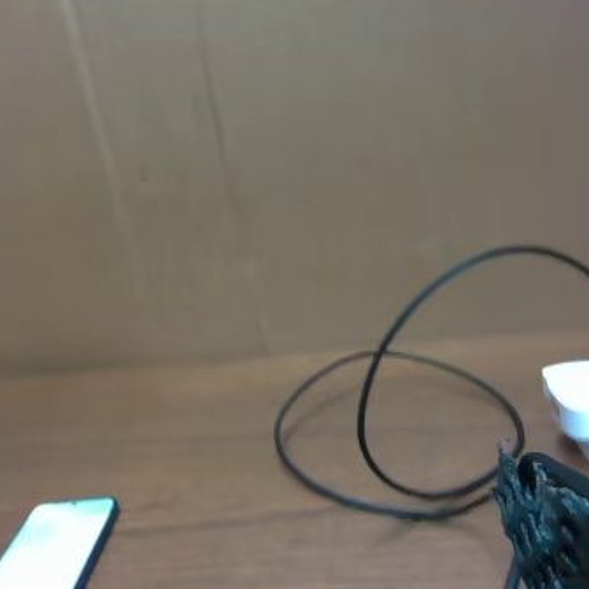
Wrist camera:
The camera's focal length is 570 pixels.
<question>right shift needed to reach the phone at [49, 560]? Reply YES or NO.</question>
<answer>NO</answer>
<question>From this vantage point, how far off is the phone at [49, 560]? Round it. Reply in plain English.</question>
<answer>The phone at [49, 560] is at a depth of 40 cm.</answer>
